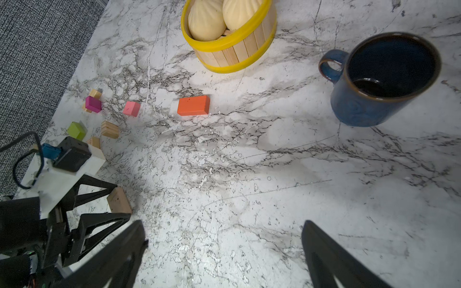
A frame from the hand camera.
Prompt: How far into the scene is the buns at (206, 20), counting from the camera? Report lengths in cm. Digits only.
Response: 27.2

Prompt: how should u move the fingers to reach the orange block at (194, 105) (side, height, depth)
Report lengths in cm.
Response: left 5.1, then up 0.5, then forward 22.6

Prompt: How much lateral travel brings the tool tip in line with the buns at (206, 20)? Report lengths in cm.
Response: left 2.6

Prompt: on the wrist cam picture how far up or down is the buns at (206, 20) from where the fingers aim
Report lengths in cm.
Response: up 13.2

